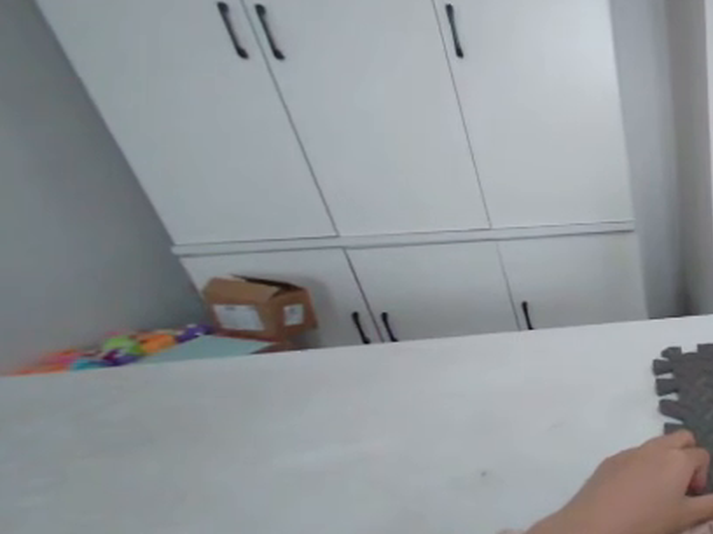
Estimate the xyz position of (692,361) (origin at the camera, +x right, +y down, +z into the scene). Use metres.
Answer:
(0.324, 0.141, 0.534)

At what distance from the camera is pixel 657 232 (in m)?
1.95

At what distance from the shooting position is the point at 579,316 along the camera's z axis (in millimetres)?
1553

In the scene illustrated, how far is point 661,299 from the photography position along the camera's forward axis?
2083mm

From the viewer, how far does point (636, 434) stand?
0.45 metres

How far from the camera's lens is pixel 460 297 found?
5.483ft

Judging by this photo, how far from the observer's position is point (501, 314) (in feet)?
5.38

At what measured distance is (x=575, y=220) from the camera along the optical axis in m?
1.37

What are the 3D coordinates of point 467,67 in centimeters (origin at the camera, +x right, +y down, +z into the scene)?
(20.4, -58.0, 129.6)

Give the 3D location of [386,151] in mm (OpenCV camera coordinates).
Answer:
(55, -358, 1483)

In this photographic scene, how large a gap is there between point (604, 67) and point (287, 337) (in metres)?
1.17

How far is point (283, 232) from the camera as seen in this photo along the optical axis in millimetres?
1699

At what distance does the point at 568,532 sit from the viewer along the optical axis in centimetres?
30.2

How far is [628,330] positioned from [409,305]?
43.04 inches
